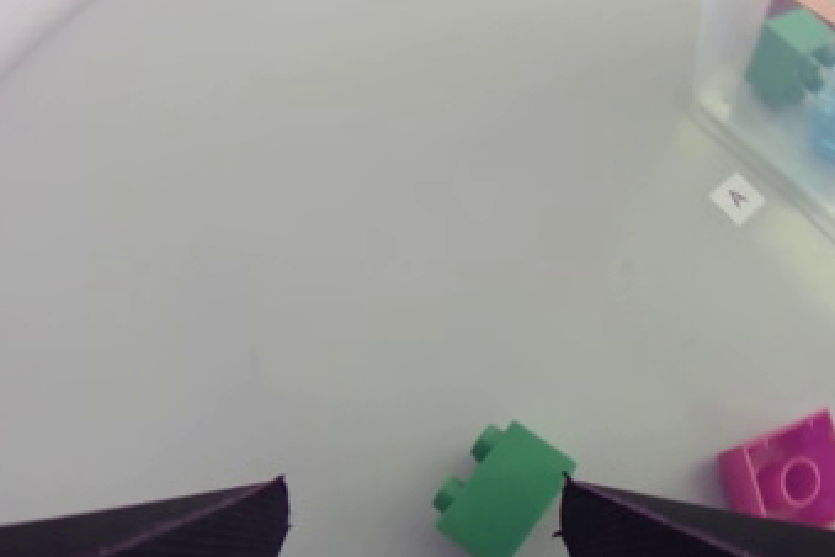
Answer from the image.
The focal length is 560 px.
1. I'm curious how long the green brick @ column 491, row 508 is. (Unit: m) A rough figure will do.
Along its longest axis, the green brick @ column 491, row 508 measures 0.03 m.
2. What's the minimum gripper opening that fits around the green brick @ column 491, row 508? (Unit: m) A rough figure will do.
The green brick @ column 491, row 508 is roughly 0.02 m across.
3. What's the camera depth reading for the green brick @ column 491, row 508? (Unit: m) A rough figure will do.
The distance between the lens and the green brick @ column 491, row 508 is 0.13 m.
